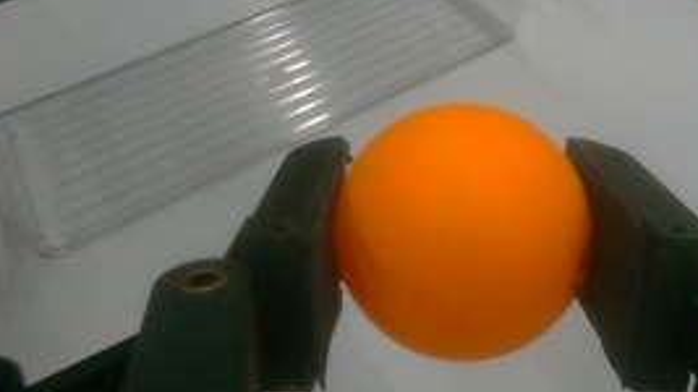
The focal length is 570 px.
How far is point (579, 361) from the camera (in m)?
0.20
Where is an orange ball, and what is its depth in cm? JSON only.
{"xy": [461, 233], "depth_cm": 7.2}
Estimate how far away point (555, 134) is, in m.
0.27
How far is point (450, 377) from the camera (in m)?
0.20
